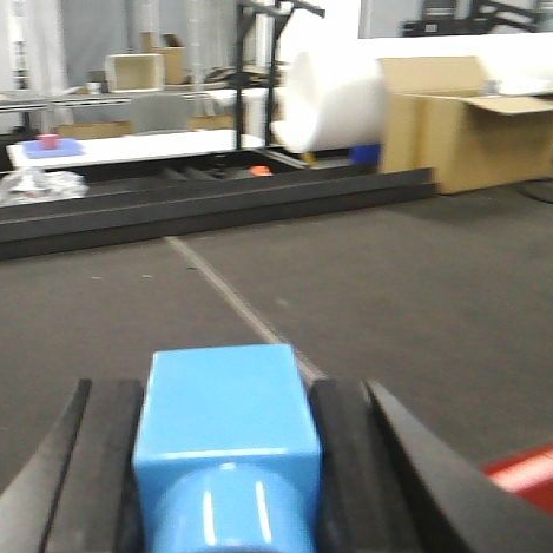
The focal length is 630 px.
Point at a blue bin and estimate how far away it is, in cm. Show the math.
Pixel: (228, 454)
Edges: (133, 455), (320, 455)
Apparent span = 320 - 133 = 187 px
Actual span ≈ 2.7 cm
Distance from the camera = focal length · actual span / apparent span = 630 · 2.7 / 187 = 9.1 cm
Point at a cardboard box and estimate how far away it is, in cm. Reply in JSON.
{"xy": [479, 140], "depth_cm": 155.6}
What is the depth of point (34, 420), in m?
0.725
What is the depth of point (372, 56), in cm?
177.5
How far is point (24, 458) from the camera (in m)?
0.653
